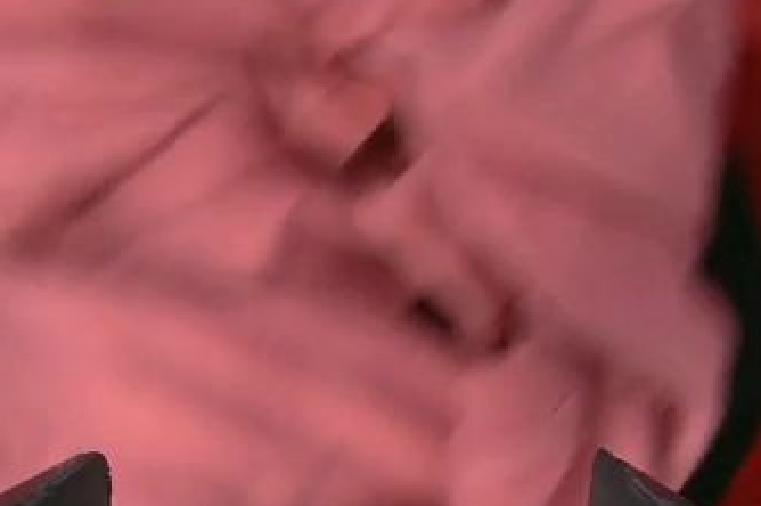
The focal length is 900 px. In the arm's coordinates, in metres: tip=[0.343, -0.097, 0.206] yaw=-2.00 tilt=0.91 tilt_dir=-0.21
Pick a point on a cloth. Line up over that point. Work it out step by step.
Cloth: at (108, 58)
Where the gripper would land: (447, 442)
Offset right in the image ≈ -0.088 m
Offset up in the image ≈ 0.101 m
Image right, in the arm's axes = (cos(yaw), sin(yaw)) = (cos(-2.00), sin(-2.00)) = (-0.416, -0.909)
Image up, in the arm's axes = (-sin(yaw), cos(yaw)) = (0.909, -0.416)
Move = offset right × image right + offset up × image up = -0.088 × (-0.416, -0.909) + 0.101 × (0.909, -0.416) = (0.128, 0.038) m
Target = tip + move = (0.343, -0.097) + (0.128, 0.038) = (0.471, -0.059) m
Distance to move = √(0.128² + 0.038²) = 0.134 m
Lined up already (within 0.02 m)? 0.134 ≥ 0.02, so no
